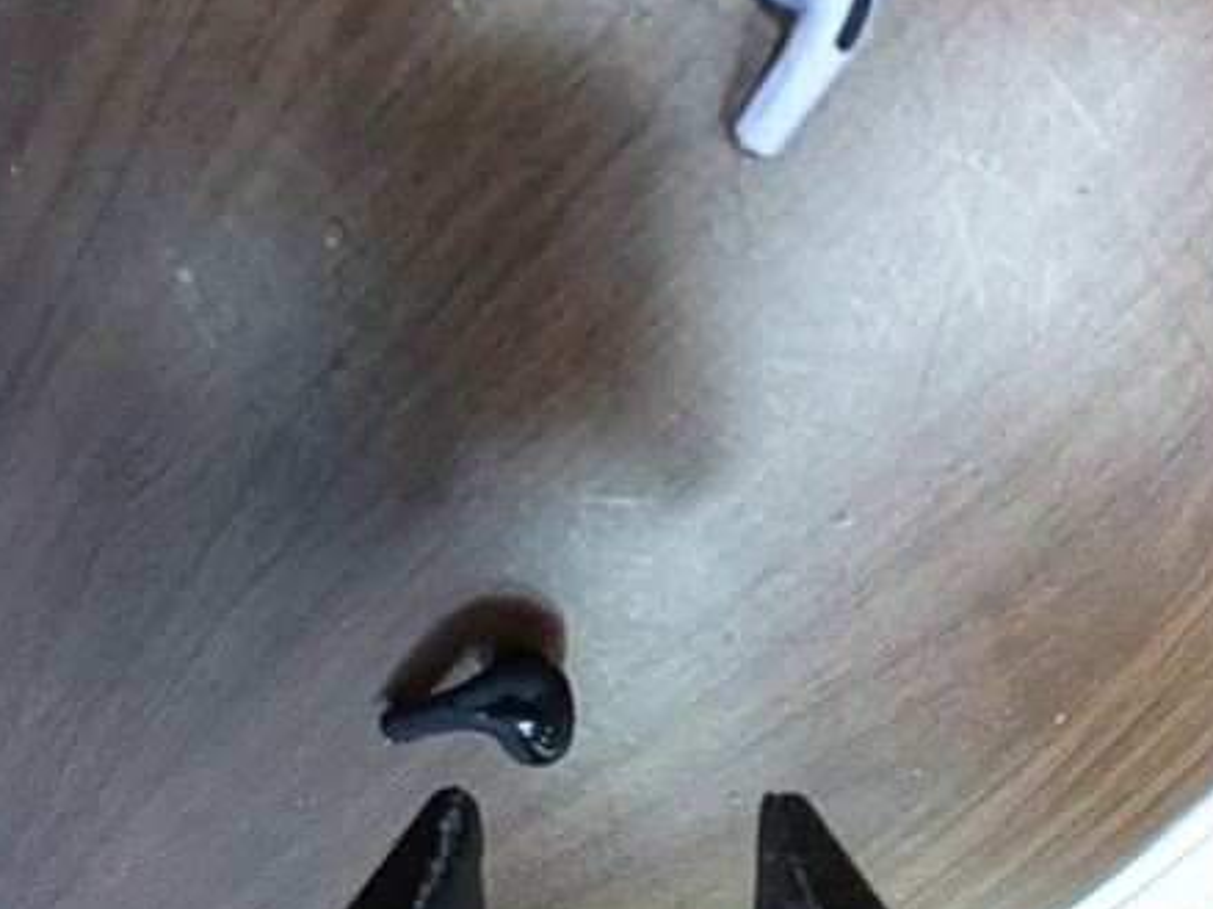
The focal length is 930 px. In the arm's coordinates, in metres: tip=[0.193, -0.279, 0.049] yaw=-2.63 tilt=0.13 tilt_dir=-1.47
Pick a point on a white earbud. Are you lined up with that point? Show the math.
White earbud: pixel (813, 6)
Where the gripper would land: (604, 628)
Gap right in the picture ≈ 0.022 m
Gap up in the picture ≈ 0.086 m
Picture right, in the arm's axes = (cos(yaw), sin(yaw)) = (cos(-2.63), sin(-2.63)) = (-0.872, -0.490)
Picture up, in the arm's axes = (-sin(yaw), cos(yaw)) = (0.490, -0.872)
Move = gap right × picture right + gap up × picture up = 0.022 × (-0.872, -0.490) + 0.086 × (0.490, -0.872) = (0.023, -0.086) m
New position = tip + move = (0.193, -0.279) + (0.023, -0.086) = (0.216, -0.365) m
Distance to move = √(0.023² + (-0.086)²) = 0.089 m
Lined up (within 0.02 m)? 0.089 ≥ 0.02, so no
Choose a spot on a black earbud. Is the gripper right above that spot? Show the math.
Black earbud: pixel (490, 714)
Where the gripper would land: (604, 628)
Gap right in the picture ≈ -0.017 m
Gap up in the picture ≈ -0.010 m
Picture right, in the arm's axes = (cos(yaw), sin(yaw)) = (cos(-2.63), sin(-2.63)) = (-0.872, -0.490)
Picture up, in the arm's axes = (-sin(yaw), cos(yaw)) = (0.490, -0.872)
Move = gap right × picture right + gap up × picture up = -0.017 × (-0.872, -0.490) + (-0.010) × (0.490, -0.872) = (0.010, 0.017) m
New position = tip + move = (0.193, -0.279) + (0.010, 0.017) = (0.203, -0.262) m
Distance to move = √(0.010² + 0.017²) = 0.01972 m
Lined up (within 0.02 m)? 0.01972 < 0.02, so yes
